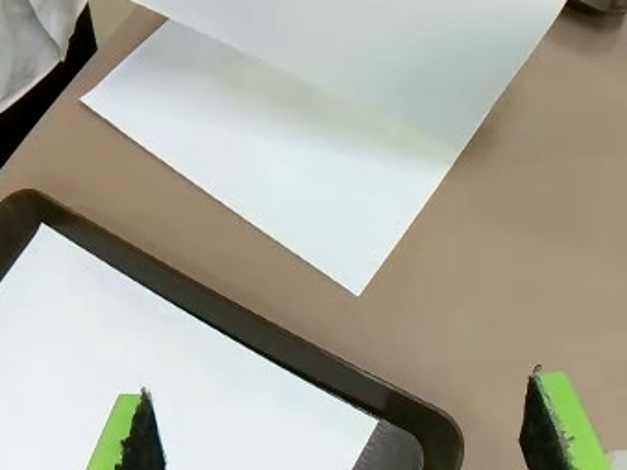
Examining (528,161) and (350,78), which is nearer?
(350,78)

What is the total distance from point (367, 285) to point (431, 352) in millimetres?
70

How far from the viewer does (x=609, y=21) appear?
62.6 centimetres

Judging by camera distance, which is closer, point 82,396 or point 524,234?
point 82,396

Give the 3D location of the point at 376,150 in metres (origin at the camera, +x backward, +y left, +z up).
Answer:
(-0.548, -0.052, 0.069)

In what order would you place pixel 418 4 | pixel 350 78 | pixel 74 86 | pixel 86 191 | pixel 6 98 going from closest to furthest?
pixel 418 4, pixel 350 78, pixel 86 191, pixel 74 86, pixel 6 98

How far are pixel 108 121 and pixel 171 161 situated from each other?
0.071 metres

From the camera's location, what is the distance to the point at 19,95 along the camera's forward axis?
0.695m

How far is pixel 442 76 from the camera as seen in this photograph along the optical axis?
437mm

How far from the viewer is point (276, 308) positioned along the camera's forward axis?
0.490 meters

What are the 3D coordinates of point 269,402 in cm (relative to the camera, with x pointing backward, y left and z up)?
(-45.5, 3.1, -11.7)

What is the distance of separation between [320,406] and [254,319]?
0.078m

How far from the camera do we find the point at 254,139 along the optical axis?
54.6 centimetres

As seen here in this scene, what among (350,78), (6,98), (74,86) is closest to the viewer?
(350,78)

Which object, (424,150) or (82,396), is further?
(424,150)

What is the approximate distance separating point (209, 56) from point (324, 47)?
167 millimetres

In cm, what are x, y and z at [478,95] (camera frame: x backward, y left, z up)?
(-43.5, -11.2, 9.3)

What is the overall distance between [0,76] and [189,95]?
0.252 meters

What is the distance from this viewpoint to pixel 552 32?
61.4 cm

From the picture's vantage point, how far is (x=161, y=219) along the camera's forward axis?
1.683 ft

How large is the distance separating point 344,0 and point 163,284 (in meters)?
0.239

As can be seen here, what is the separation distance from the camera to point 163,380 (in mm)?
457

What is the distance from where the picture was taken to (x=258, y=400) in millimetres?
455
